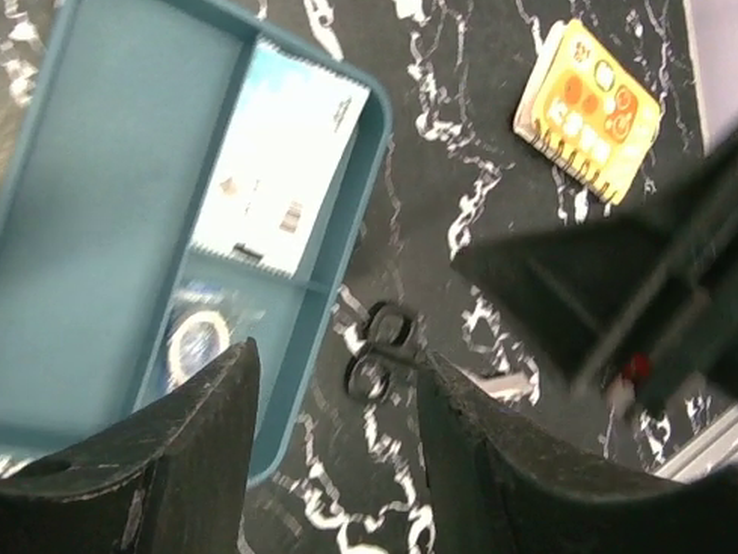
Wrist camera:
measured depth of point x=391, y=449: 36.6 cm.
true distance point x=64, y=62 to point x=399, y=159: 17.7 cm.
distance from point x=391, y=449 to point x=11, y=190: 25.1 cm.
distance between point x=184, y=30 and point x=296, y=538: 28.0 cm.
depth reading for point x=399, y=159: 34.1 cm.
depth at point x=678, y=298: 18.3 cm.
